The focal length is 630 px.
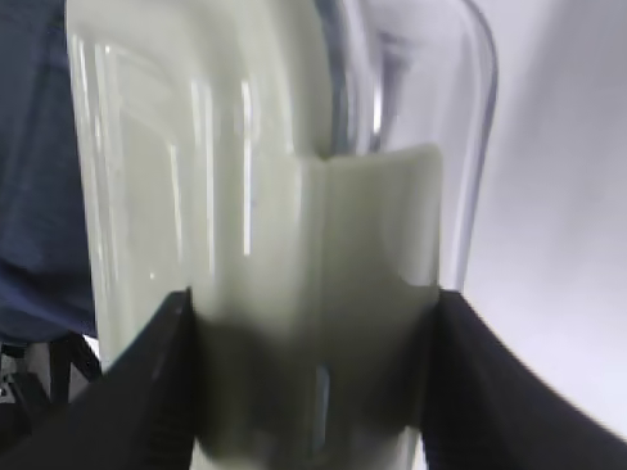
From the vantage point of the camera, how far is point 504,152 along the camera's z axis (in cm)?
30.7

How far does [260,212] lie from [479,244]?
23.7 centimetres

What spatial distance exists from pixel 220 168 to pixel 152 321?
2.7 centimetres

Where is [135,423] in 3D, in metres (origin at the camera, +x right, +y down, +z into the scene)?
(-0.021, 0.022, 0.076)

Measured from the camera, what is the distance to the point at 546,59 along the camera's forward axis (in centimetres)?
29.2

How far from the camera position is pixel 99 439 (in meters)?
0.07

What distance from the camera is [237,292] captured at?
104 mm

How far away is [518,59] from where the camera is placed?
0.30 metres

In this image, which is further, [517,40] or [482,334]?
[517,40]

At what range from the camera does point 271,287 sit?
0.325 feet

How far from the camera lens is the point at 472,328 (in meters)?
0.10

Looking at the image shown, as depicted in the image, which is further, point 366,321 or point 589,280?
point 589,280

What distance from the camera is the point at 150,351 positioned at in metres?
0.09

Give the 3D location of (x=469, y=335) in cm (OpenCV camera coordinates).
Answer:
(2.4, 1.5, 9.7)

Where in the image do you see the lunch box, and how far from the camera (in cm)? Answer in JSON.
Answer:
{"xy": [225, 166], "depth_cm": 10.2}

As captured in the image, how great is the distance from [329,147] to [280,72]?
0.01 m

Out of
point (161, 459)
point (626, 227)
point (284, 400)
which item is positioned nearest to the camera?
point (161, 459)

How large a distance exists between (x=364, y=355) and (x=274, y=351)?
14mm
